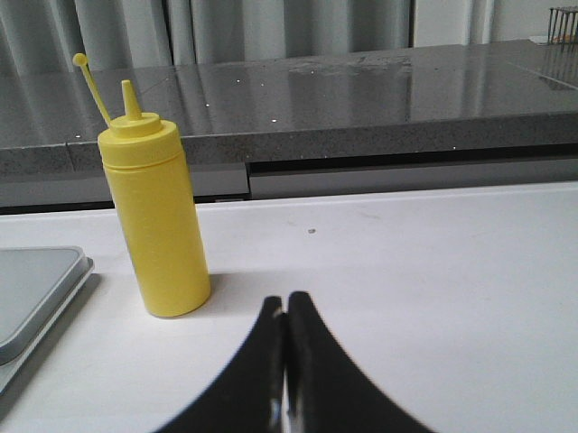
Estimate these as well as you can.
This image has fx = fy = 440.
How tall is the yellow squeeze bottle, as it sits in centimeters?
17.4 cm
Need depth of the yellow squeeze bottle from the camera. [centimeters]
33.3 cm
